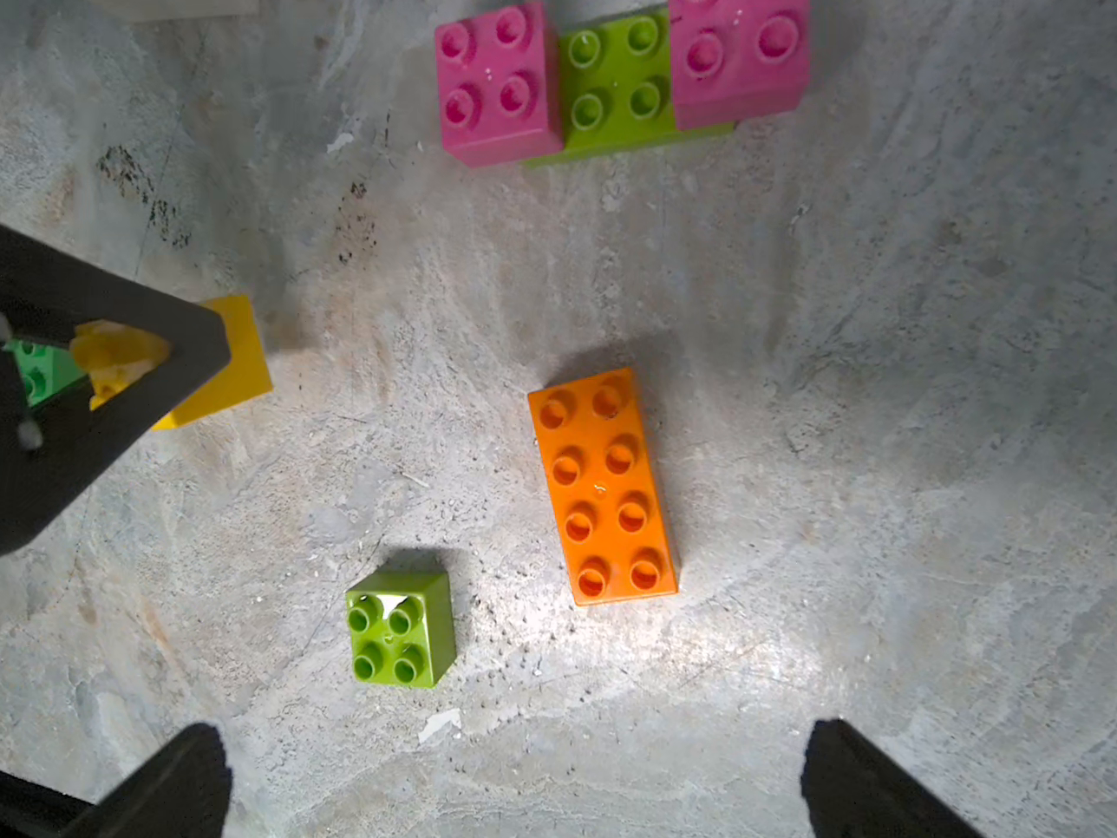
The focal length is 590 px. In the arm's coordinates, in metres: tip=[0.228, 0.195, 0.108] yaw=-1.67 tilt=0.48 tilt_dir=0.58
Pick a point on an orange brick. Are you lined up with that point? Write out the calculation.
Orange brick: pixel (601, 487)
Where the gripper would land: (599, 574)
Gap right in the image ≈ 0.000 m
Gap up in the image ≈ 0.024 m
Image right, in the arm's axes = (cos(yaw), sin(yaw)) = (cos(-1.67), sin(-1.67)) = (-0.099, -0.995)
Image up, in the arm's axes = (-sin(yaw), cos(yaw)) = (0.995, -0.099)
Move = gap right · image right + gap up · image up = 0.000 · (-0.099, -0.995) + 0.024 · (0.995, -0.099) = (0.024, -0.002) m
Target = tip + move = (0.228, 0.195) + (0.024, -0.002) = (0.252, 0.193) m
Length of the move = √(0.024² + (-0.002)²) = 0.024 m
Lined up (within 0.02 m)? 0.024 ≥ 0.02, so no
